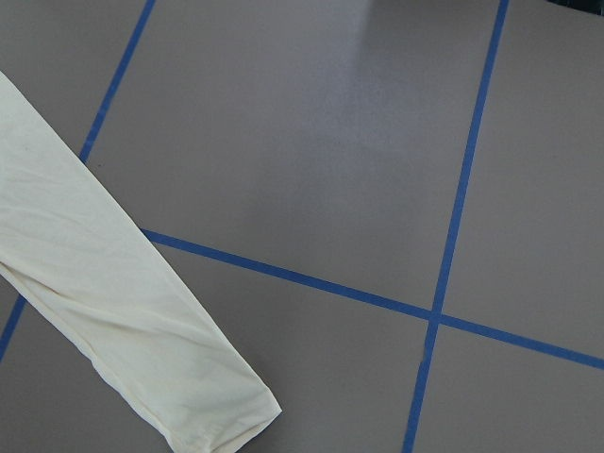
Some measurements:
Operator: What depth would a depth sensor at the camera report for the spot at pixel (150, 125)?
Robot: 18.8 inches.
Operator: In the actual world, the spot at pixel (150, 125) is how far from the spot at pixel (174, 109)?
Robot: They're about 1.3 inches apart.
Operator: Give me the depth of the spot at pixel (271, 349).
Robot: The camera is 16.8 inches from the spot at pixel (271, 349).
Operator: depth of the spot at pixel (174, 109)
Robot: Around 19.0 inches.
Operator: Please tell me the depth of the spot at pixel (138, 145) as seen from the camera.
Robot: The spot at pixel (138, 145) sits about 18.5 inches away.
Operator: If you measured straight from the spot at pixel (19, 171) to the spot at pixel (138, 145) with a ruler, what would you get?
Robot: 5.0 inches or so.
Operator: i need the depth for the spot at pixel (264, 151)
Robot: Somewhere near 18.6 inches.
